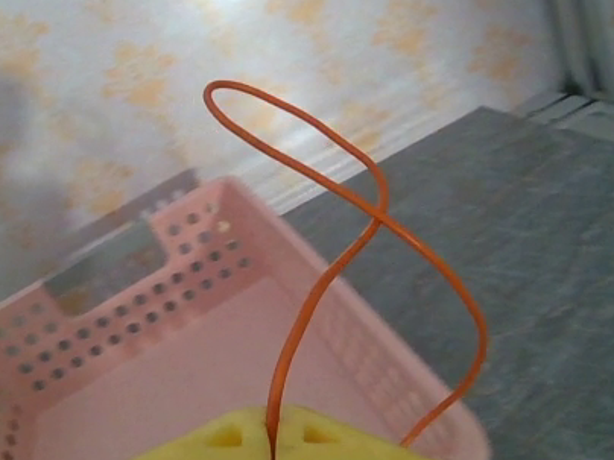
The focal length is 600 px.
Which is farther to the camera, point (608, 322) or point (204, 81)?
point (204, 81)

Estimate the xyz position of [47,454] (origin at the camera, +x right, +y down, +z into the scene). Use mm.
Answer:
(-160, 138, 360)

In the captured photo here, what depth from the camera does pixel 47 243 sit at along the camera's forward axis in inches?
18.55

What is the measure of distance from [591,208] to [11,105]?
1.316ft

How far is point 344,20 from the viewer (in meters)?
0.477

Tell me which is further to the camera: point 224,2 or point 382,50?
point 382,50

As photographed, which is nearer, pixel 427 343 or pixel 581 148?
pixel 427 343

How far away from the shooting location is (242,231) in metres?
0.406

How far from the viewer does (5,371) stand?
0.383 m

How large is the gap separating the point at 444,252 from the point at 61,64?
0.305 meters

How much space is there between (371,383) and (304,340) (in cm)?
9.8

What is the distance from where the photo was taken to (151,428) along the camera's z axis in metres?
0.341

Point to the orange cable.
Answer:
(297,339)

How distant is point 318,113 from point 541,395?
12.02 inches

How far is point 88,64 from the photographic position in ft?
1.420

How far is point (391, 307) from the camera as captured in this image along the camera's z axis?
351 millimetres

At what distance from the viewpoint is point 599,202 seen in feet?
1.165

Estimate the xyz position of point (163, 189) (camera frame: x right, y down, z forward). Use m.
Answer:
(-0.118, -0.034, 0.483)
